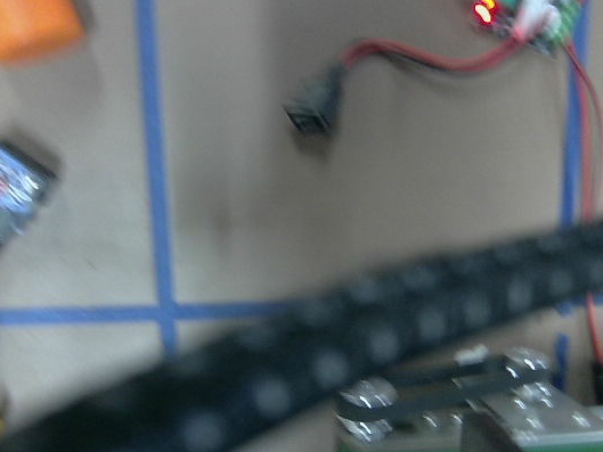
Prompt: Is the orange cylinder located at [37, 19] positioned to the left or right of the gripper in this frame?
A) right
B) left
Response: B) left

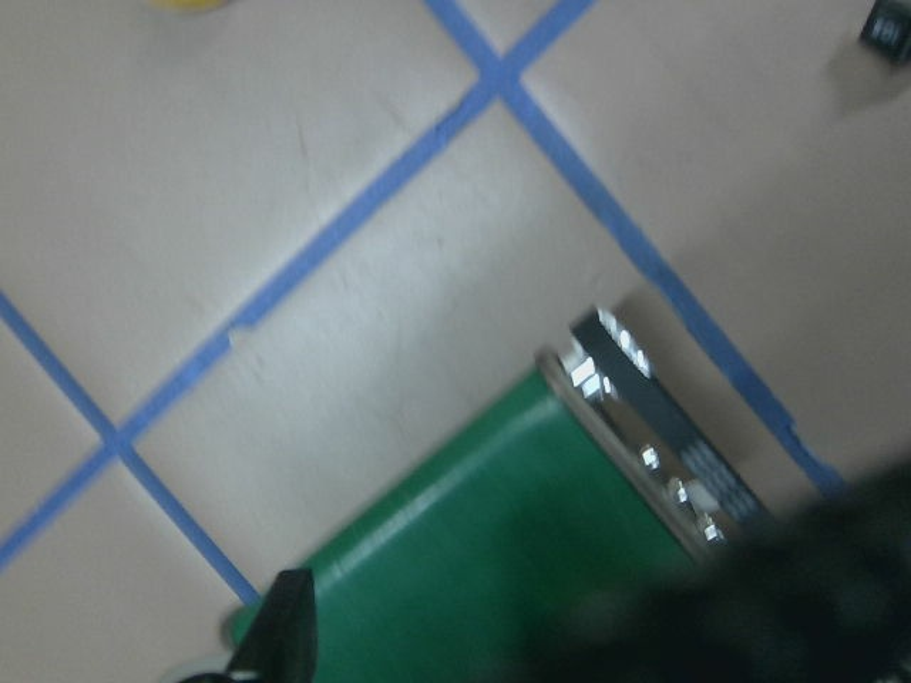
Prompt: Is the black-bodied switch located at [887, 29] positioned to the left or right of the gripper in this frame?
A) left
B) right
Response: B) right

